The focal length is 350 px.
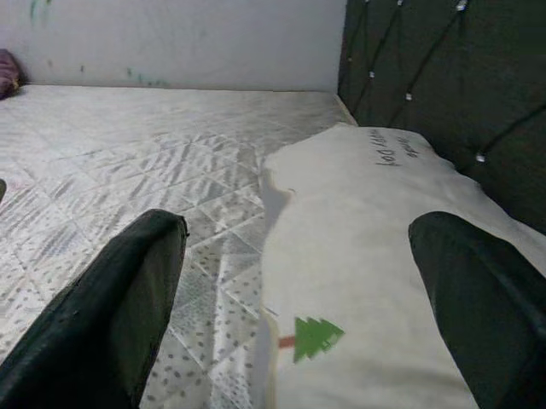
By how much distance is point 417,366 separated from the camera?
0.26 metres

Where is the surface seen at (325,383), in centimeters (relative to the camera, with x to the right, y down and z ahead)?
(4.0, 14.4, 27.2)

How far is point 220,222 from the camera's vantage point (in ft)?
2.10

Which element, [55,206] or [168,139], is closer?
[55,206]

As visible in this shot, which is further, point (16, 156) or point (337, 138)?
point (16, 156)

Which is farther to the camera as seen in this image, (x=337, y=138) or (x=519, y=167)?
(x=337, y=138)

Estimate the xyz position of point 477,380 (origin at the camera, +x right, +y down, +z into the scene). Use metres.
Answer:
(0.044, 0.039, 0.076)

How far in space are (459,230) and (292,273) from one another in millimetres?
290

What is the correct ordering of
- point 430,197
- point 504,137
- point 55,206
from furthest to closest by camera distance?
point 55,206, point 504,137, point 430,197

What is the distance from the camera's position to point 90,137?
0.95 m

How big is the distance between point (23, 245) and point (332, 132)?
0.55m

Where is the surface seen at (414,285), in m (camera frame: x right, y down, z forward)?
(0.120, 0.073, 0.299)

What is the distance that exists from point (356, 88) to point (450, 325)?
1.10 m

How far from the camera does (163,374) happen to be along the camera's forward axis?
0.39 metres

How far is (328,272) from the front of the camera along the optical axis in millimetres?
340

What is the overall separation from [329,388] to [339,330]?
0.04 metres

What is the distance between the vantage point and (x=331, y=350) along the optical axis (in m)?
0.28

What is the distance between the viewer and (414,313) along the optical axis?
0.924ft

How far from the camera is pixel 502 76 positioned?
452 millimetres

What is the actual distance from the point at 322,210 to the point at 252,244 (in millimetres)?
211

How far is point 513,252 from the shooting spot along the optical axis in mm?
75

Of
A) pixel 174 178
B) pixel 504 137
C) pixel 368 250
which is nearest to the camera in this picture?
pixel 368 250

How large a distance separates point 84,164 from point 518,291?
908mm
